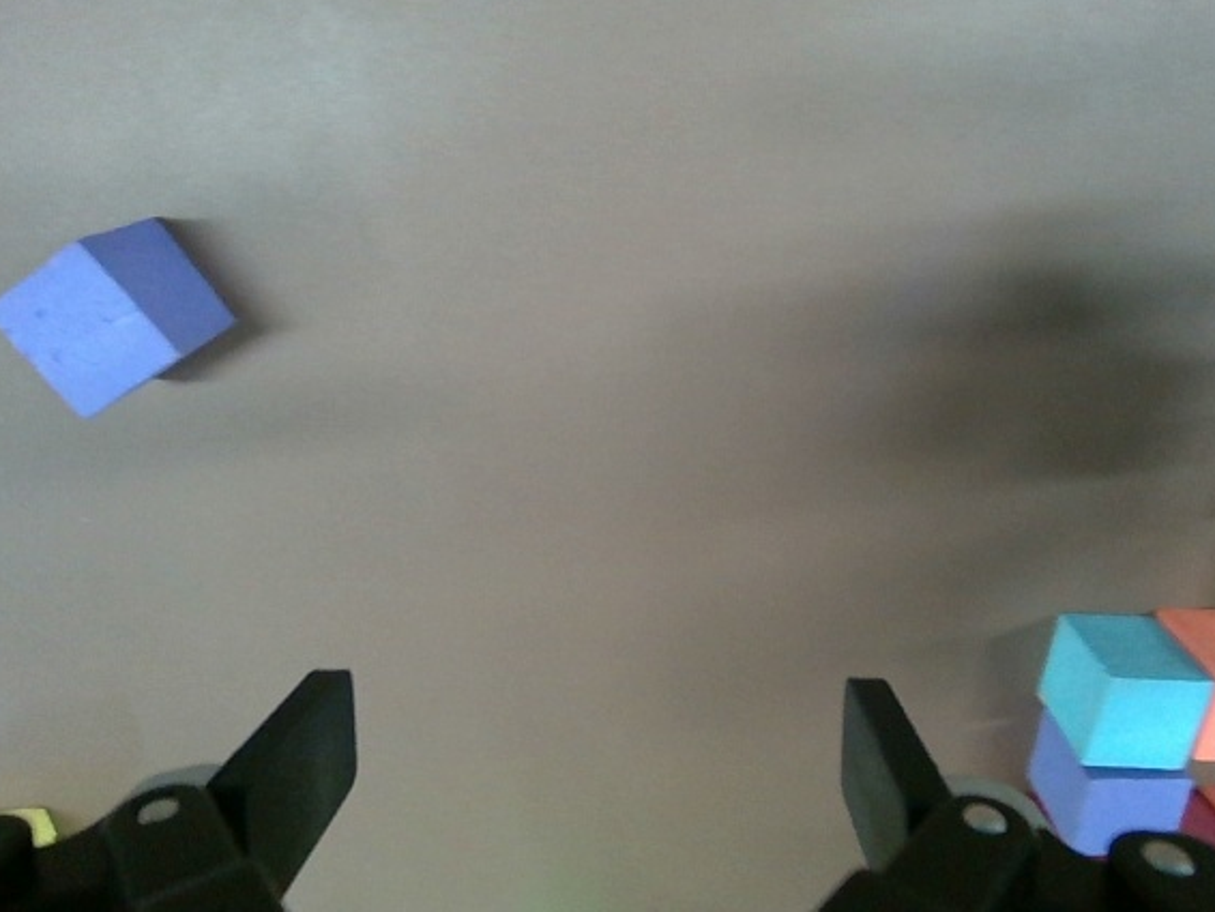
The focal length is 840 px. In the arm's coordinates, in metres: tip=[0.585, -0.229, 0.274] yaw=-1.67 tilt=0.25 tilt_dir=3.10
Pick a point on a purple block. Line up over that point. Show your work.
Purple block: pixel (1091, 805)
Going straight down, the gripper lands at: (624, 347)
Offset right in the image ~ 0.259 m
Offset up in the image ~ -0.261 m
Image right, in the arm's axes = (cos(yaw), sin(yaw)) = (cos(-1.67), sin(-1.67)) = (-0.099, -0.995)
Image up, in the arm's axes = (-sin(yaw), cos(yaw)) = (0.995, -0.099)
Move = offset right * image right + offset up * image up = 0.259 * (-0.099, -0.995) + (-0.261) * (0.995, -0.099) = (-0.285, -0.232) m
New position = tip + move = (0.585, -0.229) + (-0.285, -0.232) = (0.300, -0.461) m
Length of the move = sqrt((-0.285)**2 + (-0.232)**2) = 0.367 m
Lined up already (within 0.02 m)? 0.367 >= 0.02, so no
